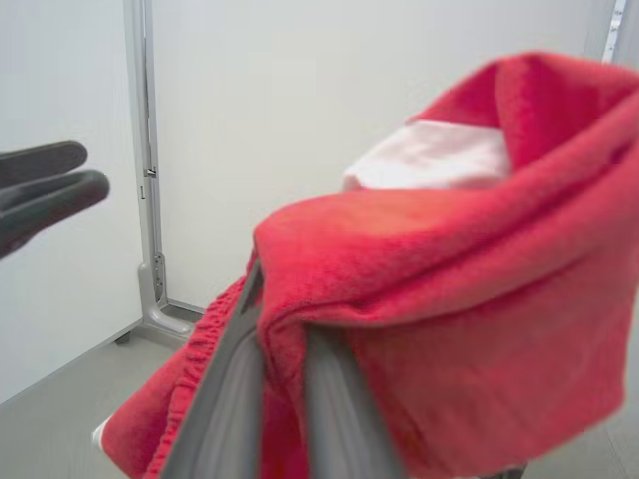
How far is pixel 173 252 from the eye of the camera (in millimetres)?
990

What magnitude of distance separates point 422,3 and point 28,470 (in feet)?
3.842

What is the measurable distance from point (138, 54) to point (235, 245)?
53.5 cm

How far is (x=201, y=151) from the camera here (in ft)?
2.867

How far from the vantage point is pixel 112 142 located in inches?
28.57

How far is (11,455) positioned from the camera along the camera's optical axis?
1.901ft

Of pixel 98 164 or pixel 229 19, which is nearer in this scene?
pixel 98 164

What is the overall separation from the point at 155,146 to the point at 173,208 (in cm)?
18.3

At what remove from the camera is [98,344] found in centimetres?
78.6

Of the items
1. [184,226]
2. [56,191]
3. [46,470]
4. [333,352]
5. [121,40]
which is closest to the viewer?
[333,352]

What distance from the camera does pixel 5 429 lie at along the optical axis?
2.053 ft

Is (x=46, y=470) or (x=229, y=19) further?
(x=229, y=19)

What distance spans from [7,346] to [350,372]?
807 mm

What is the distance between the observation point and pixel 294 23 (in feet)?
2.414

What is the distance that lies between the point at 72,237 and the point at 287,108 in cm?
56.2

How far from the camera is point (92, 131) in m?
0.672

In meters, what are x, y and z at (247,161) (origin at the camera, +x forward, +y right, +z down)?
(0.849, -0.181, -0.198)

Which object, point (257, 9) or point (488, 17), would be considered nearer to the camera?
point (488, 17)

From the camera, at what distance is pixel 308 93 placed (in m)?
0.769

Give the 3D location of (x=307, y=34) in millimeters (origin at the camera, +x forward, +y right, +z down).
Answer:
(737, -26, -447)

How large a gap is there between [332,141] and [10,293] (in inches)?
28.61

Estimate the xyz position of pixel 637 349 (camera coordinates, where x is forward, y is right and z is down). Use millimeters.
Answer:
(719, 609, 212)

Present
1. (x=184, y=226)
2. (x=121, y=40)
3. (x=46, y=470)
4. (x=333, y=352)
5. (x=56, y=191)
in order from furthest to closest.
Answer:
1. (x=184, y=226)
2. (x=121, y=40)
3. (x=46, y=470)
4. (x=56, y=191)
5. (x=333, y=352)
